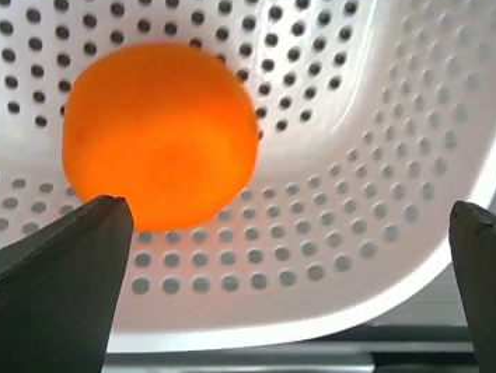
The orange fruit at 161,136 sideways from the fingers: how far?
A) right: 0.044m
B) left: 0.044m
B)
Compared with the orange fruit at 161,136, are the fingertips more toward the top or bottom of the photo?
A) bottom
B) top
A)
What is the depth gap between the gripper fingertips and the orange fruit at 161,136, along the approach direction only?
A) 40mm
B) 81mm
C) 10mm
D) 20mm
A)
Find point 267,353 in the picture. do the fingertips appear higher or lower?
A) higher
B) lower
A)
